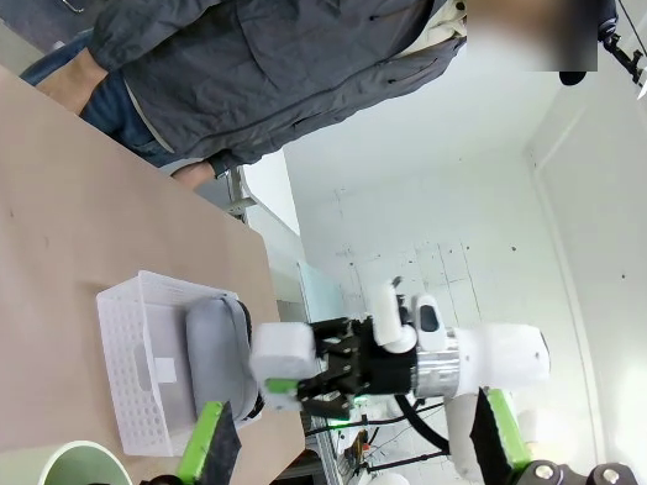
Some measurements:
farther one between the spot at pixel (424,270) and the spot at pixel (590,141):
The spot at pixel (424,270).
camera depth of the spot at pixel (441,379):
49 cm.
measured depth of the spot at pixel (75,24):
190 cm.
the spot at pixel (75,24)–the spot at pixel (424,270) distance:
308 cm.
